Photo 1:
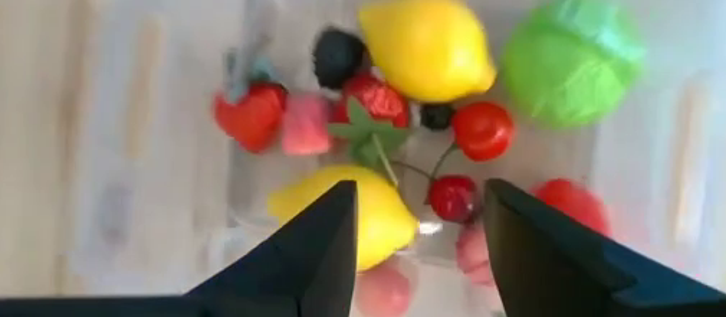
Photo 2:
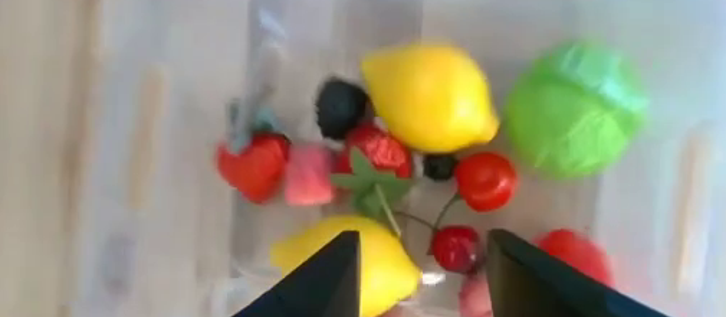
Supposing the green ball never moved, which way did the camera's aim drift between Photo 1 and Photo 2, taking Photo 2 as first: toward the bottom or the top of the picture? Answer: the bottom
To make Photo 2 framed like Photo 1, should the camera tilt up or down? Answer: down
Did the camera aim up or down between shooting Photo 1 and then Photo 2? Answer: up
